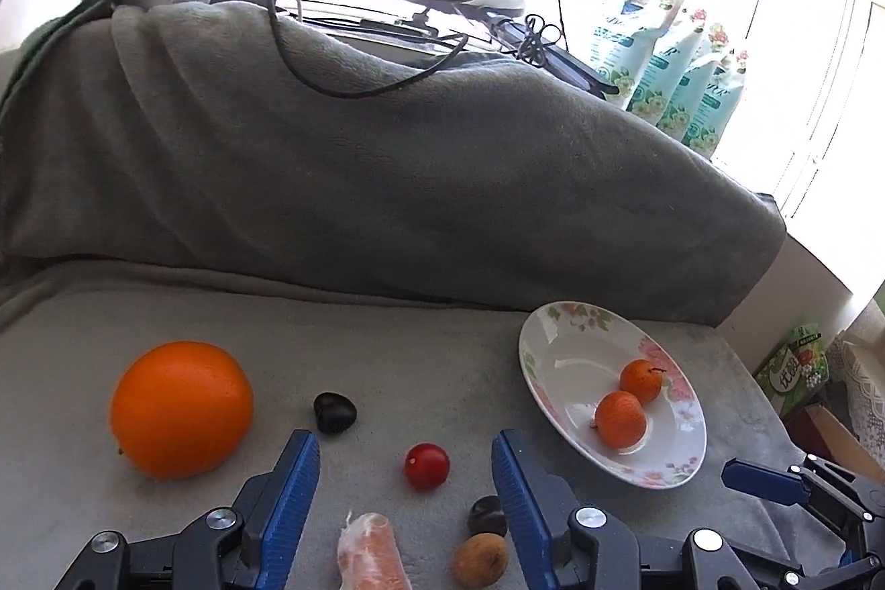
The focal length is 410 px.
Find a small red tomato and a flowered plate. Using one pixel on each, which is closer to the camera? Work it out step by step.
Small red tomato: at (427, 466), depth: about 20.7 cm
Flowered plate: at (576, 348), depth: about 32.3 cm
Compare the depths: 20.7 < 32.3
Closer: small red tomato
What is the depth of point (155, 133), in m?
0.195
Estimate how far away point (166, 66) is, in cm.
17.0
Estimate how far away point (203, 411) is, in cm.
16.7
